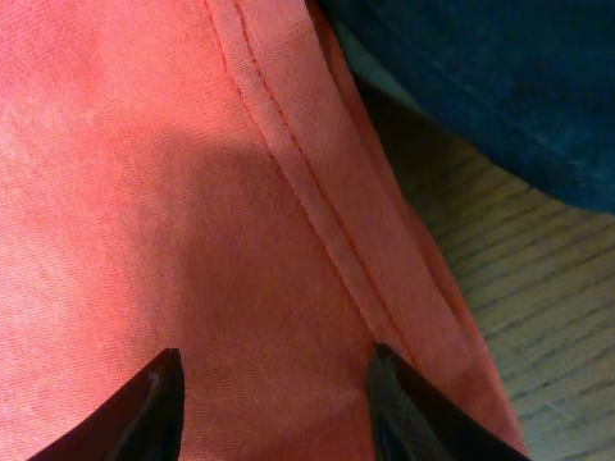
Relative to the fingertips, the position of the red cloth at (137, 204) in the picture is higher.
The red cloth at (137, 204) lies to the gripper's left.
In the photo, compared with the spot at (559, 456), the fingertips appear higher.
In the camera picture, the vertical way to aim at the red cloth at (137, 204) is up.
